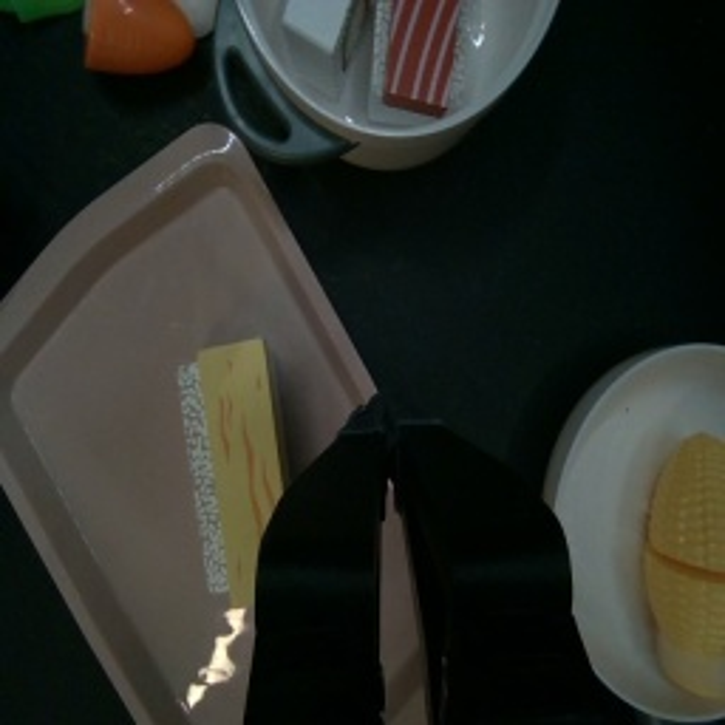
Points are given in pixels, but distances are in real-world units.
Compute the norm of the vector from pixel (652,516) to pixel (43,508).
=> Measured in 3D, the distance from pixel (652,516) to pixel (43,508) is 26.1 cm.
What's the range from the camera to pixel (43,644)?
=> The scene depth at pixel (43,644) is 19.6 cm.
How far from the camera would you say pixel (669,227) is?
=> The z-distance from the camera to pixel (669,227) is 19.7 cm.
How far is pixel (43,508) from where the picture was taken?
=> The camera sees pixel (43,508) at a depth of 18.7 cm.
